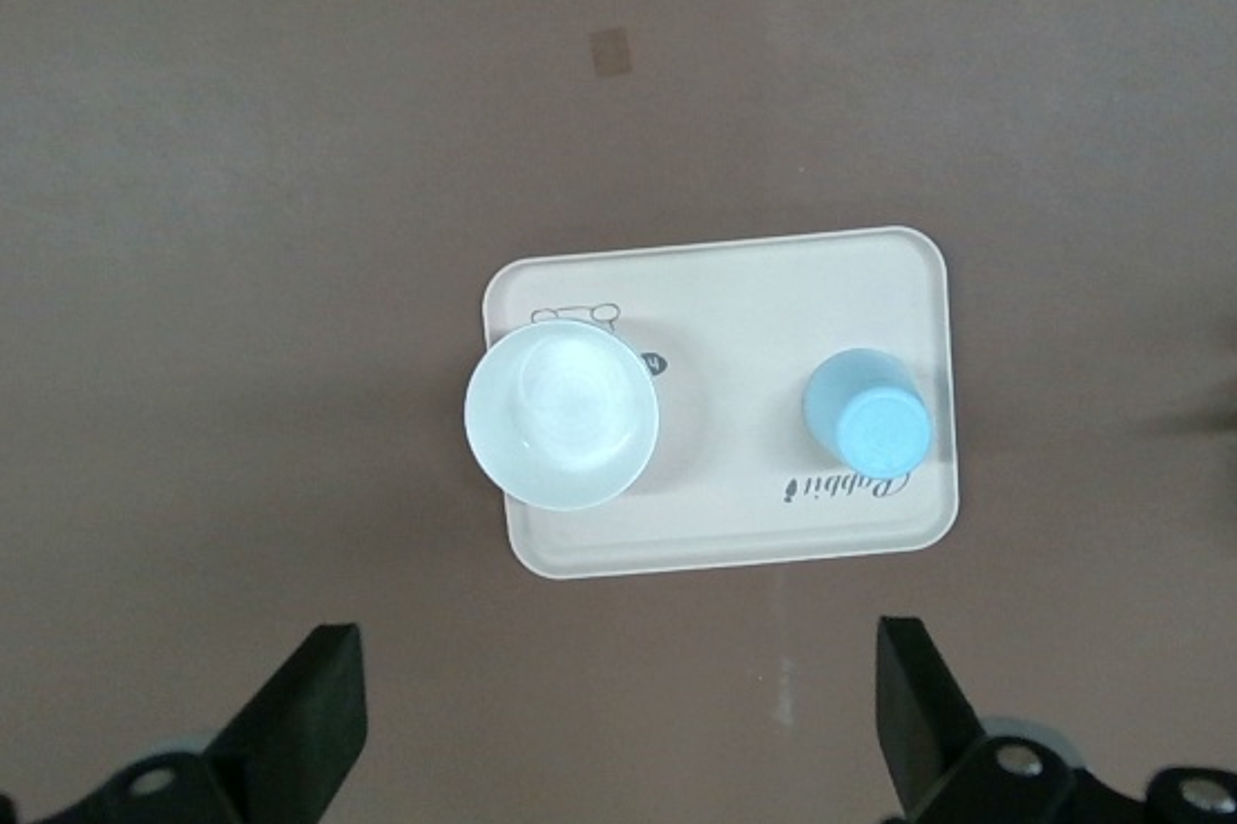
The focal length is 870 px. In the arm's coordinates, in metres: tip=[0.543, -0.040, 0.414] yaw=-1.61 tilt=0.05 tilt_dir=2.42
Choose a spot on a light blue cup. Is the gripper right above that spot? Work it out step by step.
Light blue cup: at (860, 416)
Where the gripper would land: (682, 324)
Error right in the picture: about 0.102 m
Error up in the picture: about -0.041 m
Picture right, in the arm's axes = (cos(yaw), sin(yaw)) = (cos(-1.61), sin(-1.61)) = (-0.039, -0.999)
Picture up, in the arm's axes = (-sin(yaw), cos(yaw)) = (0.999, -0.039)
Move = error right * picture right + error up * picture up = 0.102 * (-0.039, -0.999) + (-0.041) * (0.999, -0.039) = (-0.045, -0.100) m
New position = tip + move = (0.543, -0.040) + (-0.045, -0.100) = (0.498, -0.140) m
Length of the move = sqrt((-0.045)^2 + (-0.100)^2) = 0.110 m
Lined up (within 0.02 m)? 0.110 >= 0.02, so no
